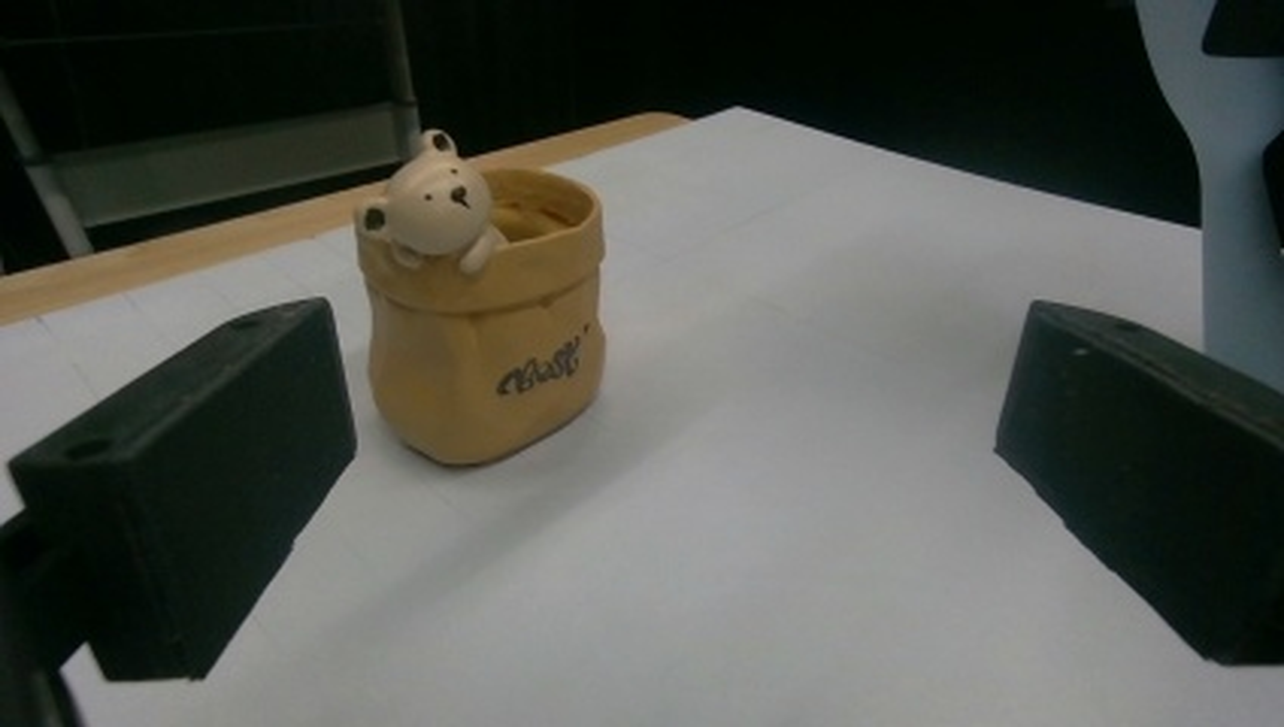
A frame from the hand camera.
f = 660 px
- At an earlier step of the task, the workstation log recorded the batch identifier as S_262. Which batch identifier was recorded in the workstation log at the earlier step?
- The recorded batch identifier was S_262.
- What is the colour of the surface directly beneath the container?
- White
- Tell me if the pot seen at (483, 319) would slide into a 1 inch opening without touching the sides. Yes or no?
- No
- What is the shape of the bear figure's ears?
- Rounded
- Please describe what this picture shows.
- The picture shows a sack-shaped container with a small bear figure at its rim, standing on a white surface between two dark gripper jaws.
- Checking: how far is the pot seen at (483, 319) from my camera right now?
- Roughly 7.6 inches
